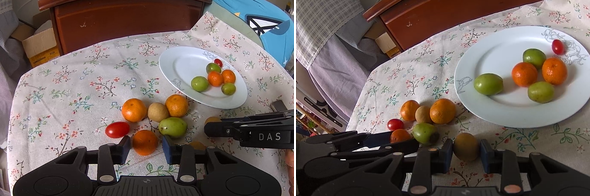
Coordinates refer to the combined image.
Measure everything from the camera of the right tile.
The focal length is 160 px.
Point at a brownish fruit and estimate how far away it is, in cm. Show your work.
Position in the image: (465, 147)
Endpoints: (466, 132), (466, 161)
Size in pixels = 161 − 132 = 29 px
Actual size ≈ 2.7 cm
Distance from the camera = focal length × actual size / size in pixels = 160 × 2.7 / 29 = 14.9 cm
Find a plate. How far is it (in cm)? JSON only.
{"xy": [467, 94], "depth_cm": 20.8}
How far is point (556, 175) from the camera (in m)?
0.060
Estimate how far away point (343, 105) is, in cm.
54.1
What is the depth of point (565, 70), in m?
0.156
